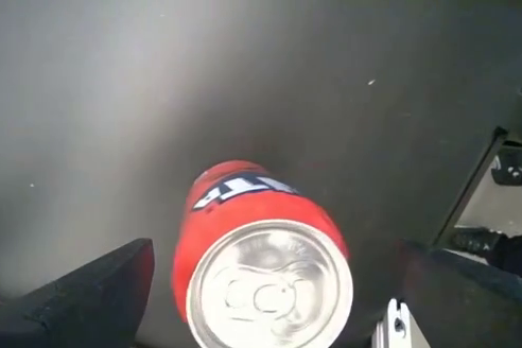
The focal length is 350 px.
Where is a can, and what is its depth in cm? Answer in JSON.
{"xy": [263, 277], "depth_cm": 10.2}
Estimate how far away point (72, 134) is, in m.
0.21
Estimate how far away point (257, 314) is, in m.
0.10
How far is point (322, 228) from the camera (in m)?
0.10
